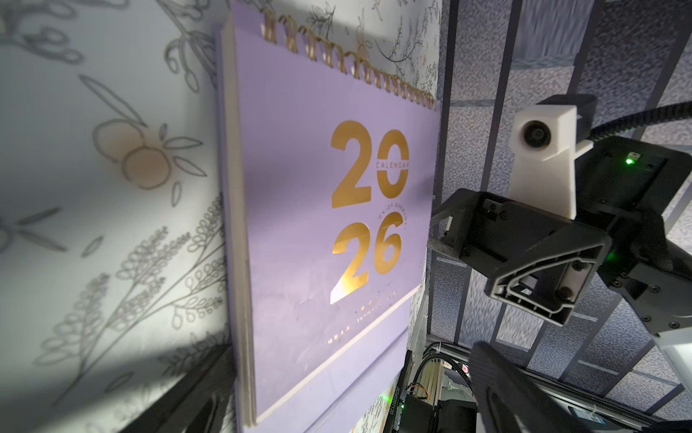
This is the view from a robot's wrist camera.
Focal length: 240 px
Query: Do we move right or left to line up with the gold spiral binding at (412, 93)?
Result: right
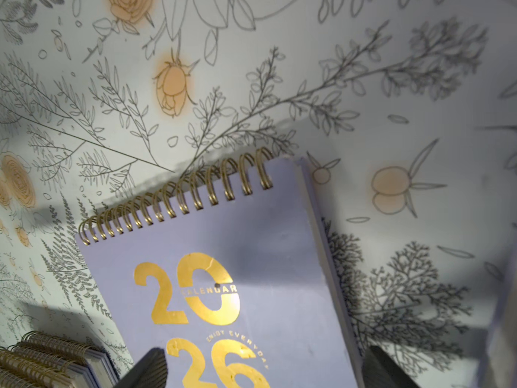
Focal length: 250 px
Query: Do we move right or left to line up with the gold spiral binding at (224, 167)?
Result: left
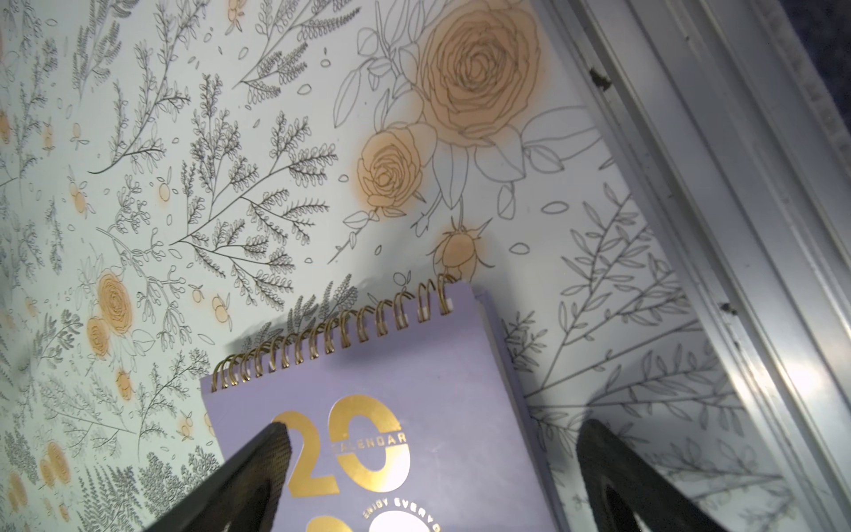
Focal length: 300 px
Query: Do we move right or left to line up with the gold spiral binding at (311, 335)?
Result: left
